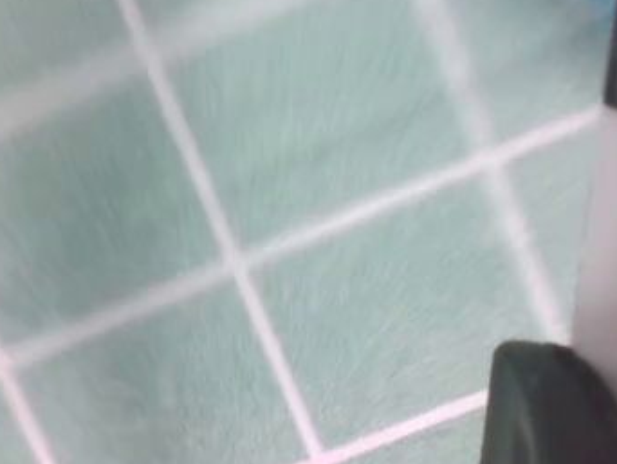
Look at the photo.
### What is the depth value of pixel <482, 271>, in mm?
199 millimetres.

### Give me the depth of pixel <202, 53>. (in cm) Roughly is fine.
19 centimetres.

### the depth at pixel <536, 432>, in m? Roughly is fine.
0.10 metres.

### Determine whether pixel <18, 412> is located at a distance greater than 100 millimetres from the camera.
Yes.

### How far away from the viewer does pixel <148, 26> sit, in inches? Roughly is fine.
7 inches.

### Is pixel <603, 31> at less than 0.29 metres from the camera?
Yes.

